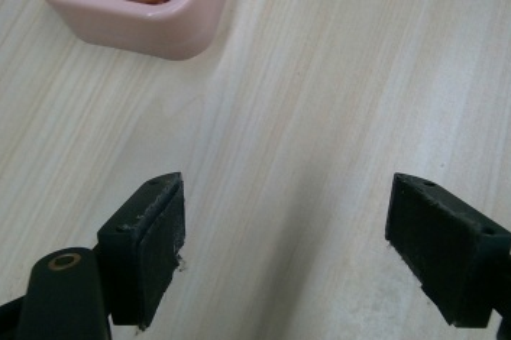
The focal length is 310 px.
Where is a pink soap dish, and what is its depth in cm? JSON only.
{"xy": [165, 31], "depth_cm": 14.9}
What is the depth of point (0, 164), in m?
0.165
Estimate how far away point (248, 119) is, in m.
0.163
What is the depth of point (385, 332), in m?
0.141
